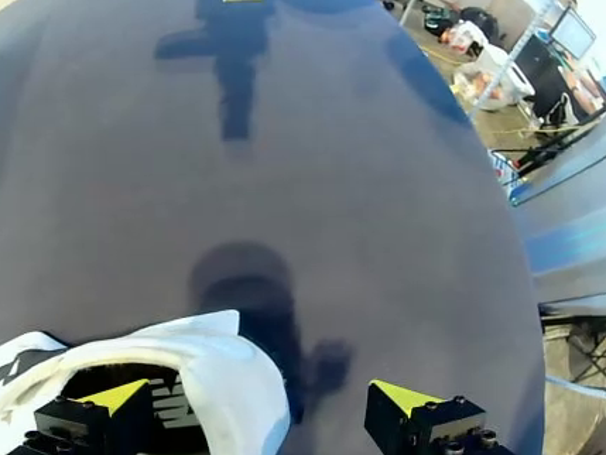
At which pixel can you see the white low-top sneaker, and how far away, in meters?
(223, 409), 0.077 meters

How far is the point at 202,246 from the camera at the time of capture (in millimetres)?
195

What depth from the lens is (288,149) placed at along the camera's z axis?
232 millimetres

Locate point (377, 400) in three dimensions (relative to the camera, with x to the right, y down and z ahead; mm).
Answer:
(27, 57, 87)

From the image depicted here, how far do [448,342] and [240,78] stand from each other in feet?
0.948

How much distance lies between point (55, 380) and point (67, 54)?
0.374m

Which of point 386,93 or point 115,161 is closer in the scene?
point 115,161

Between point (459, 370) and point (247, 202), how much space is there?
0.710 ft

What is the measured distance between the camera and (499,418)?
0.642ft

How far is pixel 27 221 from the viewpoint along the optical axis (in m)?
0.172

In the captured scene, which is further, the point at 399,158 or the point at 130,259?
the point at 399,158

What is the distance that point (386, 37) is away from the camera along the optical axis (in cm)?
32.2

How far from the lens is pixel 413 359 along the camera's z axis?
19.8 centimetres

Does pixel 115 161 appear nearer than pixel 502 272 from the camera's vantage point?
Yes

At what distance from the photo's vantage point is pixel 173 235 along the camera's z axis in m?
0.193

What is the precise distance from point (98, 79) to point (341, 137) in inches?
9.81

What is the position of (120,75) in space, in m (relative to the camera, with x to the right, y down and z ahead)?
(-0.173, -0.163, 0.233)

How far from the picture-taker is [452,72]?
5.282 feet
